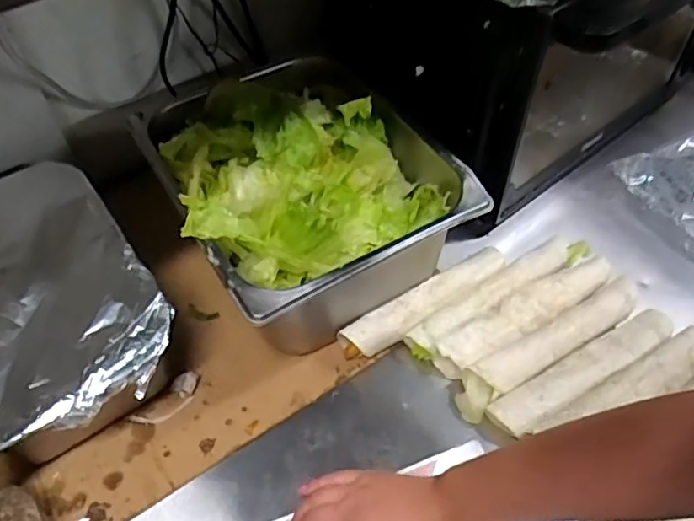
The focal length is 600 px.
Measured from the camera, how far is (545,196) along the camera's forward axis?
0.78m

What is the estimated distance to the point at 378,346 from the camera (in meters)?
0.62

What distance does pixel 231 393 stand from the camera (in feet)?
2.02

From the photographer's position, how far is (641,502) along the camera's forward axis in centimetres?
38.5

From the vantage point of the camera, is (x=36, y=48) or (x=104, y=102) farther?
(x=104, y=102)

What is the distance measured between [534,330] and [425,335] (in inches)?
4.55

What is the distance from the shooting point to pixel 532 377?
59.5cm

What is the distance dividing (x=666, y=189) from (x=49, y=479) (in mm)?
763

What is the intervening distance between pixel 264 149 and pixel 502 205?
0.965 ft

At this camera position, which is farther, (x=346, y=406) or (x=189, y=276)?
(x=189, y=276)

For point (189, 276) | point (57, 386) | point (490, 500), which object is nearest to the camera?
point (490, 500)

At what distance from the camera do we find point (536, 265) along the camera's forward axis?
26.59 inches

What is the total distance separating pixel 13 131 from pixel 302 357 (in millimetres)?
419

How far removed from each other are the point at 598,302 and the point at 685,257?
0.538 ft

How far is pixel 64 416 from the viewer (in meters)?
0.49

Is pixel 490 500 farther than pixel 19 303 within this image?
No

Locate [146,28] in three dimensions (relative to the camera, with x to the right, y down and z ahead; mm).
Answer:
(-238, -276, 715)

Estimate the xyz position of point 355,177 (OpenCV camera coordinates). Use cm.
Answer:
(0.9, -8.6, 62.0)

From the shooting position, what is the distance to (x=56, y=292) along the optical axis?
0.57 meters

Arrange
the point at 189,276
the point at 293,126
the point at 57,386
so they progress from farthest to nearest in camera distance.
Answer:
1. the point at 189,276
2. the point at 293,126
3. the point at 57,386

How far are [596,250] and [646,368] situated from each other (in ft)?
0.56

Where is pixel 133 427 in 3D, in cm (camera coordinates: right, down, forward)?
(-21.0, 16.4, 59.2)

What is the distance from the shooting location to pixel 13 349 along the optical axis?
1.764 ft
